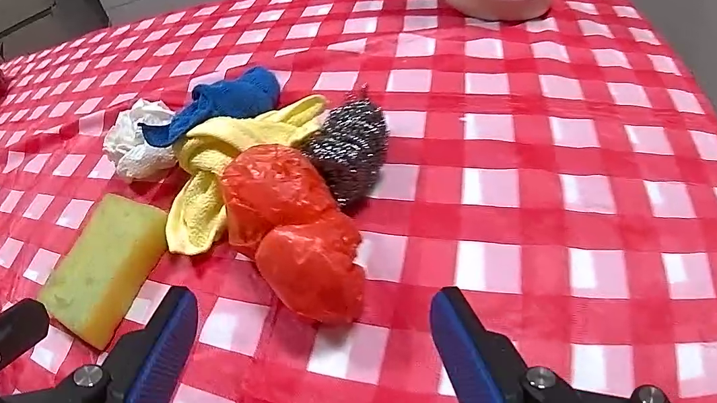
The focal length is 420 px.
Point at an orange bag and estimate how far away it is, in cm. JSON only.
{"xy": [283, 214], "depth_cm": 18.6}
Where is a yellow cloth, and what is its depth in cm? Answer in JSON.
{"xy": [212, 144], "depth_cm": 24.4}
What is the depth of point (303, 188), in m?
0.189
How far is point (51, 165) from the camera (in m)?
0.380
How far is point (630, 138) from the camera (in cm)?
22.9
